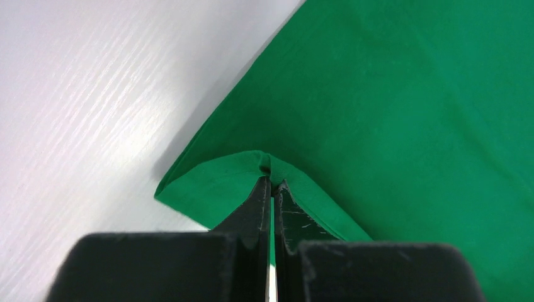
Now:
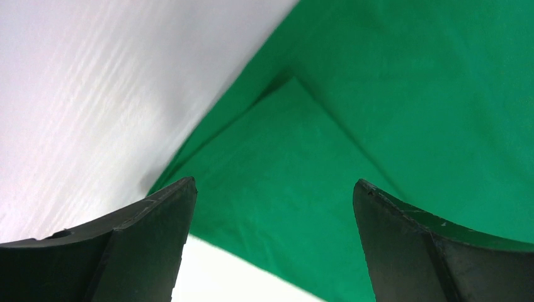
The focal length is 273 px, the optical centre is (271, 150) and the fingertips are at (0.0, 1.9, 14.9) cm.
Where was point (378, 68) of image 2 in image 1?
[364, 67]
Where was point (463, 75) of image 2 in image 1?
[435, 74]
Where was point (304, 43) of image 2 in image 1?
[303, 42]
